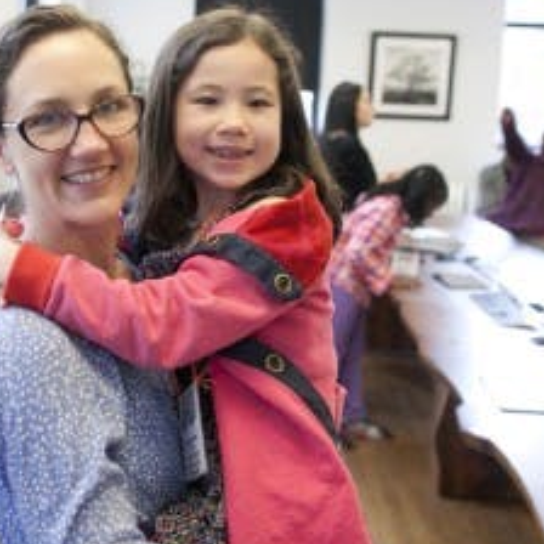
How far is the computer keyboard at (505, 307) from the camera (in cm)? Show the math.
Edges: (482, 290), (529, 330)
Physical size ≈ 28.4 cm
Apparent size = sqrt((529 - 482)^2 + (330 - 290)^2) = 62 px
Focal length ≈ 770 px
Depth = focal length * physical size / apparent size = 770 * 28.4 / 62 = 352.7 cm
